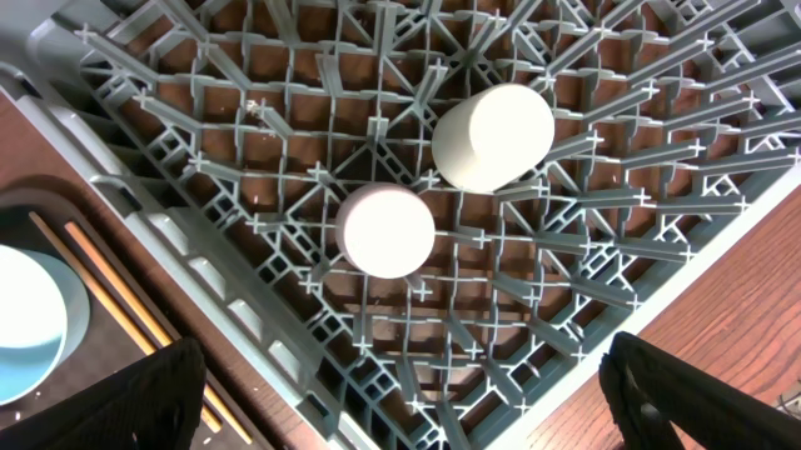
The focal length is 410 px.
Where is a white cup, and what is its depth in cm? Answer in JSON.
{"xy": [493, 133], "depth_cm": 25.8}
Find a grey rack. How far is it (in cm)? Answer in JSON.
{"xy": [707, 79], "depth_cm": 36.6}
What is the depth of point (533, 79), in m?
0.356
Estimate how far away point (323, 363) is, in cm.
35.0
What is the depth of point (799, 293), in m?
0.390
